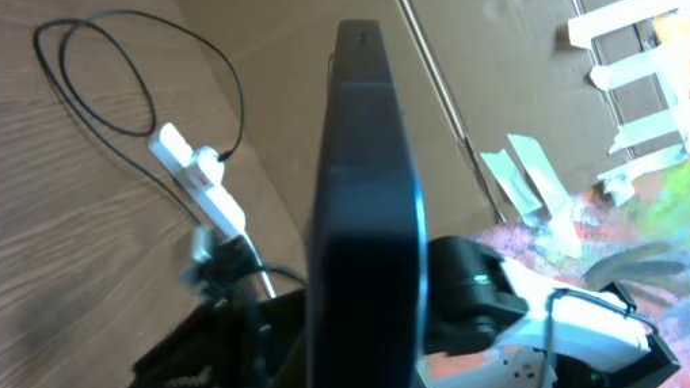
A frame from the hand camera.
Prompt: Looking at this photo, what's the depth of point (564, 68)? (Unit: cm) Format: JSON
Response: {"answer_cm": 93.7}

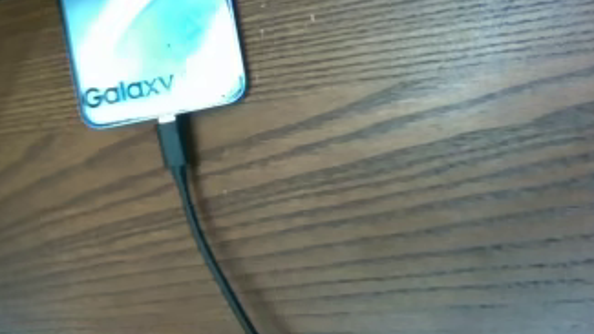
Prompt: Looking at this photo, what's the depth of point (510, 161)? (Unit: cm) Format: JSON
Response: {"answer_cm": 22.6}

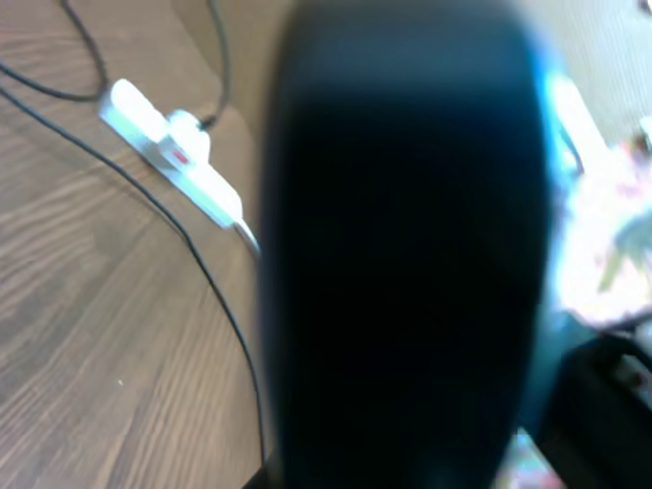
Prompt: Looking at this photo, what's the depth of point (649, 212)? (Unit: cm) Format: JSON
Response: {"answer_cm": 91.8}

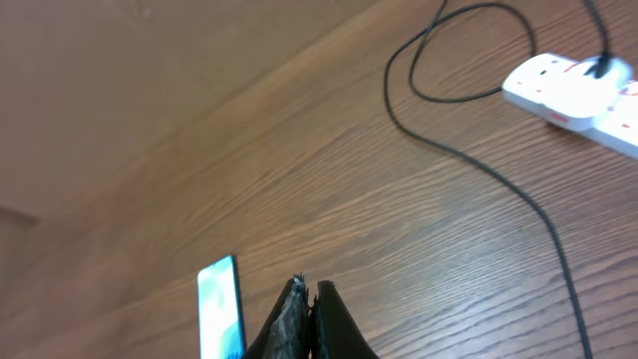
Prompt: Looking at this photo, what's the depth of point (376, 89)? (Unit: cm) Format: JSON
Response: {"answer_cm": 51.3}

